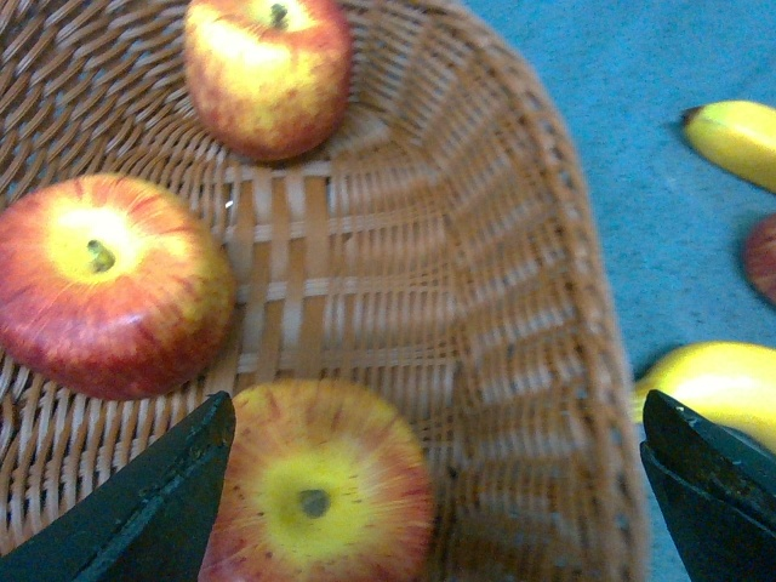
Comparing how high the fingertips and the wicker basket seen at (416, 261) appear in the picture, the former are lower.
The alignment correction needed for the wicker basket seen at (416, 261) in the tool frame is 0.5 cm to the right and 2.7 cm down.
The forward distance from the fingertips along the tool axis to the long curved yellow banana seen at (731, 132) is 21.4 cm.
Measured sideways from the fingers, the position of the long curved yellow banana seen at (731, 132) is 19.3 cm to the right.
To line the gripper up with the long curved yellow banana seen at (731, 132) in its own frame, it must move 1.3 cm up.
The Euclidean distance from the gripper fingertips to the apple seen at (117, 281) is 9.3 cm.
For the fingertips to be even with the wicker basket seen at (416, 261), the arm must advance 12.4 cm.
